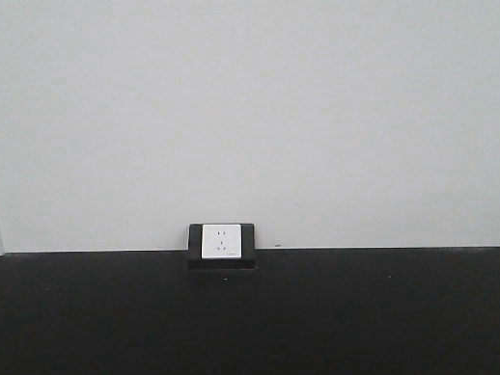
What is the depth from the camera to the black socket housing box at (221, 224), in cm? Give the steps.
Physical span ≈ 14.6 cm
Opposite edges: (189, 224), (253, 223)
Span in the image = √((253 − 189)² + (224 − 223)²) = 64 px
Focal length ≈ 470 px
Distance from the camera = focal length × physical span ÷ span in the image = 470 × 14.6 ÷ 64 = 107.2 cm
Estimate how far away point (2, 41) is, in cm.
90.6
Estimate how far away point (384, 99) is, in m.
0.982
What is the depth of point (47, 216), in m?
1.069
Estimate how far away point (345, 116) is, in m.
0.989
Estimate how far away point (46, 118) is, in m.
0.978
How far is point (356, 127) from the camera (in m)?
1.001
